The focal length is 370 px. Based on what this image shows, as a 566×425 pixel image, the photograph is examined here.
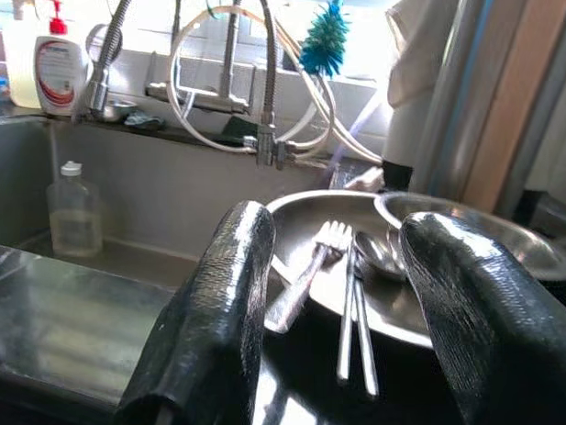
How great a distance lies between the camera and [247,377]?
62 millimetres

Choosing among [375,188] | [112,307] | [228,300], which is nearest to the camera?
[228,300]

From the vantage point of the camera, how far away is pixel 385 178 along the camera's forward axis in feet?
1.640

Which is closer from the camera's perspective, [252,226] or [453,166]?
[252,226]

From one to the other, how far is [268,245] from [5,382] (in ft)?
0.465

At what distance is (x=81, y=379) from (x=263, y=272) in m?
0.119

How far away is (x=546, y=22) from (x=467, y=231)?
353mm

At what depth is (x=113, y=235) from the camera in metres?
0.718

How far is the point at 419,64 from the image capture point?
44.2 cm

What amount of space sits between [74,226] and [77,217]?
0.018 meters

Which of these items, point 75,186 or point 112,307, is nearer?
point 112,307

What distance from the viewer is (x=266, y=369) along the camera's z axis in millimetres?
165

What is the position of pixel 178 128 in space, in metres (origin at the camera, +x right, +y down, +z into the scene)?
(-0.186, -0.151, 0.653)

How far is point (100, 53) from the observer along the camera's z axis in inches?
17.92

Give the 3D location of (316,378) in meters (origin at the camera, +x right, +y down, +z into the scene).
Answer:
(0.015, 0.074, 0.163)

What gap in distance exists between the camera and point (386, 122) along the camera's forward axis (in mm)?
586

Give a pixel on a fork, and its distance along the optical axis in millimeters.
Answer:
[306,273], 197 millimeters

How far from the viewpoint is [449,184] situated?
38.0 centimetres
